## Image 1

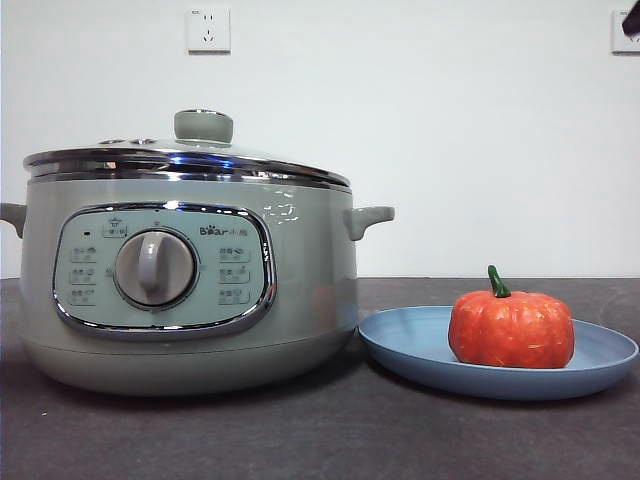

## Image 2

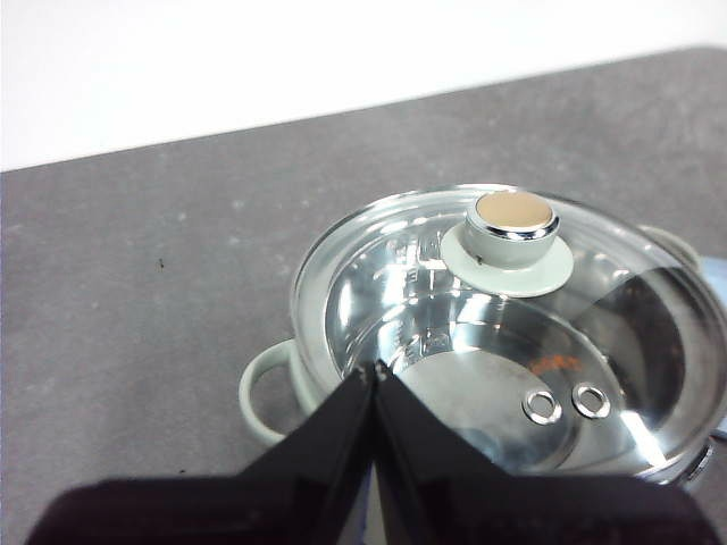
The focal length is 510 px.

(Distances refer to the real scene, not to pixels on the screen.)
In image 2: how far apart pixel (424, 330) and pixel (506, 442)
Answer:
approx. 0.104 metres
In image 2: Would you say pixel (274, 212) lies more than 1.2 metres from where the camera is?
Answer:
no
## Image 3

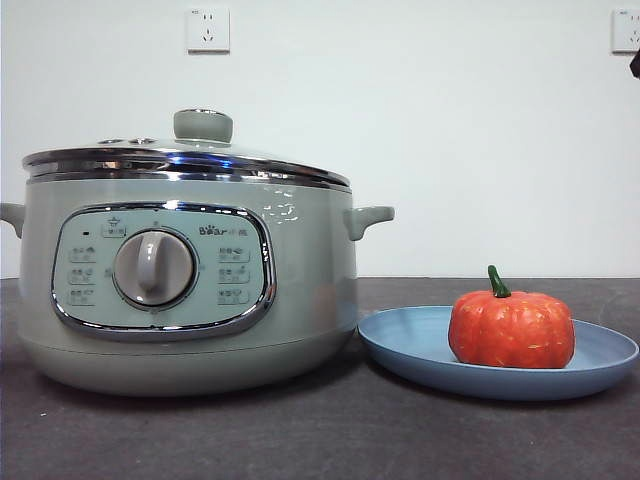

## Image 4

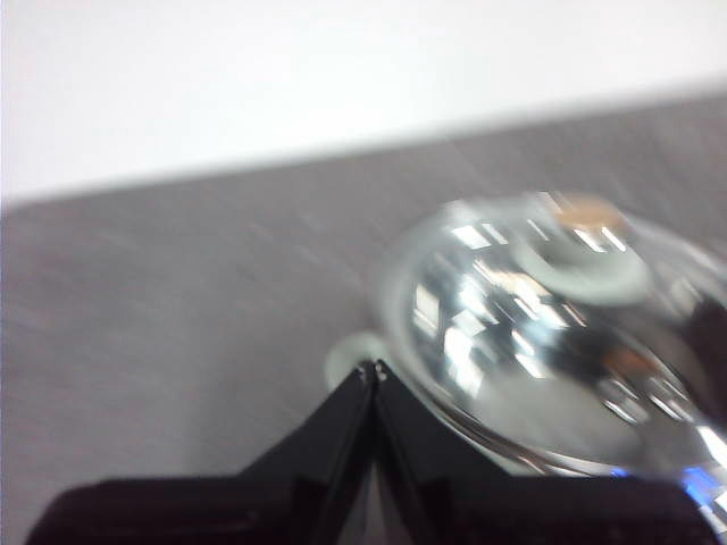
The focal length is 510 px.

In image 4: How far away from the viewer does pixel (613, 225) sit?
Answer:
approx. 0.280 metres
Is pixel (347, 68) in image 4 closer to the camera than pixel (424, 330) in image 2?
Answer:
no
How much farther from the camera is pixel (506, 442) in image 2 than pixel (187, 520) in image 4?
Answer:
0.323 metres
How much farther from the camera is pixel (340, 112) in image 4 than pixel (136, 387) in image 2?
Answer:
0.391 metres
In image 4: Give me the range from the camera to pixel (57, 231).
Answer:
approx. 0.678 metres
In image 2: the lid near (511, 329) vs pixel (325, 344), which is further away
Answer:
the lid near (511, 329)
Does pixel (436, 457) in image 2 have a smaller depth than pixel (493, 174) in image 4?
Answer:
yes
